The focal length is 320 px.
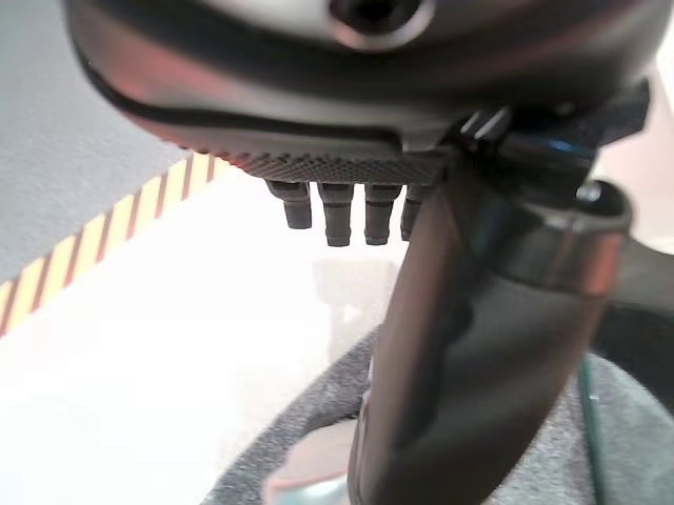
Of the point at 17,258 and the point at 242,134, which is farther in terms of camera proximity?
the point at 17,258

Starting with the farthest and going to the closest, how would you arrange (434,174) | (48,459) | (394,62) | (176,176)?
(176,176) > (48,459) > (434,174) > (394,62)

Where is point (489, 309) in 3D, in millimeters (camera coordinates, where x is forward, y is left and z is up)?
(55, -24, -8)

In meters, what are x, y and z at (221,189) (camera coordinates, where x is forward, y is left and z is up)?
(0.642, 0.264, 0.152)

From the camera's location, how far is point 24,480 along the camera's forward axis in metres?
0.45

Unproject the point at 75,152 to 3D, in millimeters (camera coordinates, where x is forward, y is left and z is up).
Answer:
(642, 562, 229)

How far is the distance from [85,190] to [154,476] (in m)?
0.53

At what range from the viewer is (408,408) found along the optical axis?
0.07 m

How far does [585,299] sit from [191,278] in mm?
611

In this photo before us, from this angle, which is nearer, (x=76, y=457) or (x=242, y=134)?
(x=242, y=134)

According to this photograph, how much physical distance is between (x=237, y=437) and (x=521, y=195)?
0.56m

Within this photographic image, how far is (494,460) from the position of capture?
0.236 ft

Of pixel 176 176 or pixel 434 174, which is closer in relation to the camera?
pixel 434 174

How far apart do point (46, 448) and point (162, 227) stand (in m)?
0.38

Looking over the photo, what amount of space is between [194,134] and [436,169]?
49 millimetres

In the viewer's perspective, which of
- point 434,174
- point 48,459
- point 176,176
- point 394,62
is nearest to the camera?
point 394,62

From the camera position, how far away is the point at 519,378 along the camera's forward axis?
6.1 centimetres

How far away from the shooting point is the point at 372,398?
8.2 cm

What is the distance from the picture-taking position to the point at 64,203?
1.970ft

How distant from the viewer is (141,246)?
58.2 cm

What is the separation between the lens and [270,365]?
1.744 feet

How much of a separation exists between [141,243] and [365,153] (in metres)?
0.65

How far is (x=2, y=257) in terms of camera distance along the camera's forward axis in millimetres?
553
